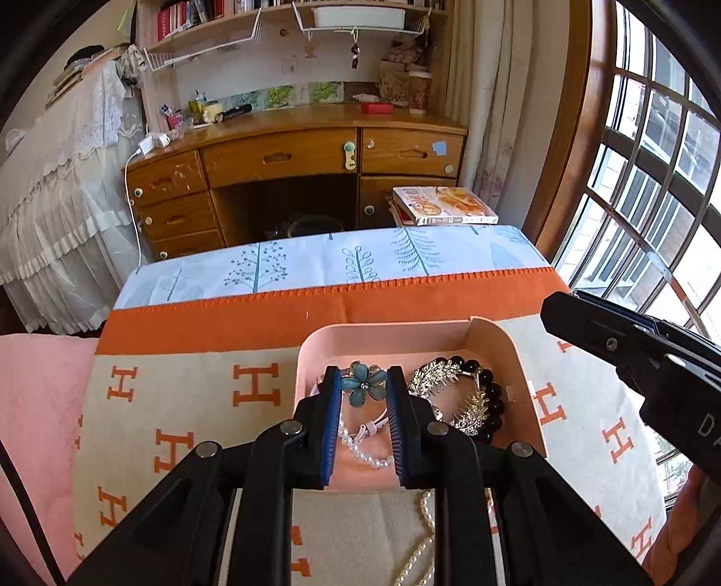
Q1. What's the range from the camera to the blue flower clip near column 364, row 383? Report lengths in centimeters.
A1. roughly 18.4 cm

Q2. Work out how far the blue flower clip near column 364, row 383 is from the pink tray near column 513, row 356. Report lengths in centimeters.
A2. roughly 12.5 cm

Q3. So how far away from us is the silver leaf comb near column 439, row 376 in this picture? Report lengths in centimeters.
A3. roughly 22.0 cm

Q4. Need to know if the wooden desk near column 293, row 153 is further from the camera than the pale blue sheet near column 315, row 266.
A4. yes

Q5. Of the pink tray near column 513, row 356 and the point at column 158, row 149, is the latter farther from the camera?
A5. yes

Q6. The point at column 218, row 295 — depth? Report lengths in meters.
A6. roughly 0.306 m

